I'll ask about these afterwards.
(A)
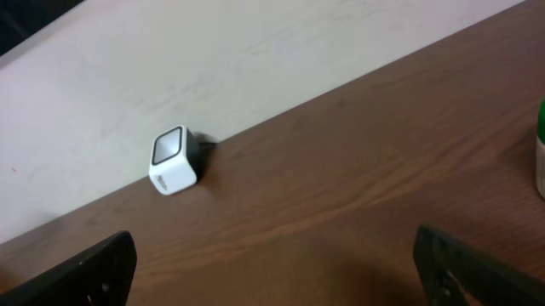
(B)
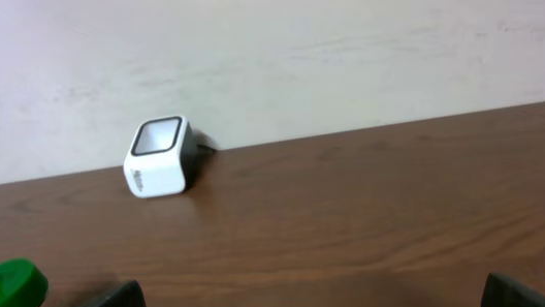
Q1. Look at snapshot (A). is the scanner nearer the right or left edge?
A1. Left

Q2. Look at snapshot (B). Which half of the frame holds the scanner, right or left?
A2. Left

